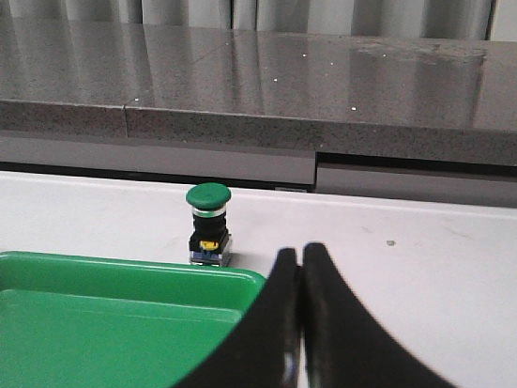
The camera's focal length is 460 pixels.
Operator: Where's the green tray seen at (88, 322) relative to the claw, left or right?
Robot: The green tray? left.
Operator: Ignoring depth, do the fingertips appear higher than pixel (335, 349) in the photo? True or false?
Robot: True.
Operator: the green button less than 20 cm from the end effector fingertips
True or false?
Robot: false
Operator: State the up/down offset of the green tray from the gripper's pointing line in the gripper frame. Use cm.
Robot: Nudge it 17.6 cm down.
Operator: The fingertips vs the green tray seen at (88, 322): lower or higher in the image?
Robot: In the image, the fingertips appear higher than the green tray seen at (88, 322).
